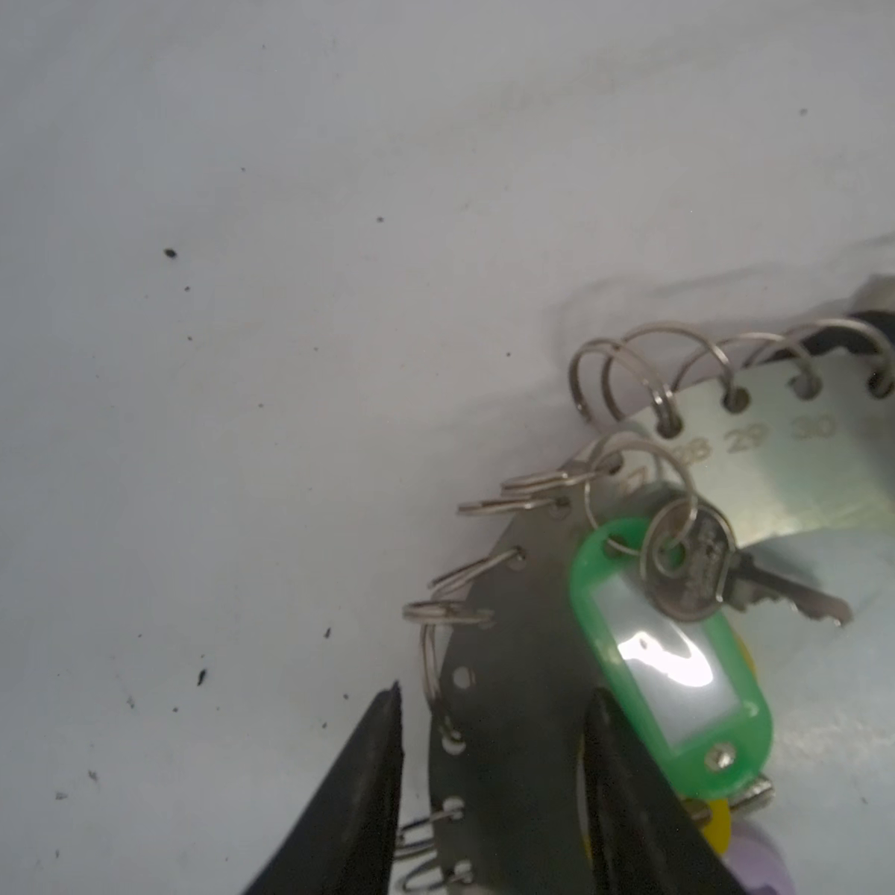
<question>Someone who gets it right says the small silver metal key at x=752, y=585 is on which side of the gripper in the camera view, left or right? Format: JSON</question>
<answer>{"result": "right"}</answer>
<question>Suppose the picture is rotated 180 degrees. Which side of the gripper would the small silver metal key at x=752, y=585 then be on, left or right? Format: JSON</question>
<answer>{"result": "left"}</answer>
